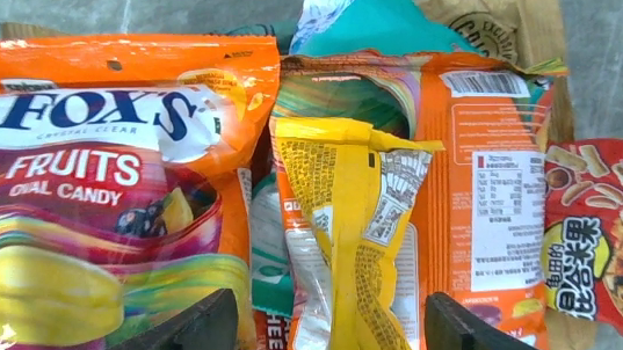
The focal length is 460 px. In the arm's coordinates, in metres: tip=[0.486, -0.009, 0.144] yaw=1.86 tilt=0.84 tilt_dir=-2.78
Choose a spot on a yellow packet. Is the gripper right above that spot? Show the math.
Yellow packet: pixel (363, 282)
Going straight down, the gripper lands at: (343, 288)
Offset right in the picture ≈ 0.007 m
Offset up in the picture ≈ 0.002 m
Picture right, in the arm's axes = (cos(yaw), sin(yaw)) = (cos(1.86), sin(1.86)) = (-0.285, 0.958)
Picture up, in the arm's axes = (-sin(yaw), cos(yaw)) = (-0.958, -0.285)
Move = offset right × picture right + offset up × picture up = 0.007 × (-0.285, 0.958) + 0.002 × (-0.958, -0.285) = (-0.004, 0.006) m
New position = tip + move = (0.486, -0.009) + (-0.004, 0.006) = (0.482, -0.003) m
Distance to move = √((-0.004)² + 0.006²) = 0.007 m
Lined up (within 0.02 m)? 0.007 < 0.02, so yes
